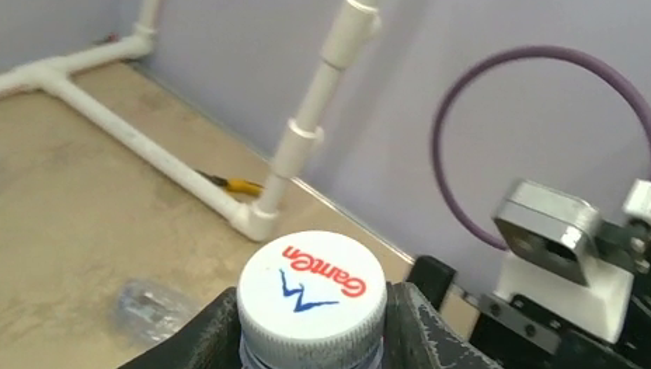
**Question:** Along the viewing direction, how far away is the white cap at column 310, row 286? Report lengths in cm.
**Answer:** 12.4 cm

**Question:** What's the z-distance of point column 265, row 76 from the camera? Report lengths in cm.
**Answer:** 89.8 cm

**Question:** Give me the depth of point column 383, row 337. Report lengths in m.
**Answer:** 0.130 m

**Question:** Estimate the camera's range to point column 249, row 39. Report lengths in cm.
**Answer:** 88.8 cm

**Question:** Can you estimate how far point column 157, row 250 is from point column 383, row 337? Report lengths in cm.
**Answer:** 58.9 cm

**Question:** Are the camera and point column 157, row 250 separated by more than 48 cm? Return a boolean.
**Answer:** True

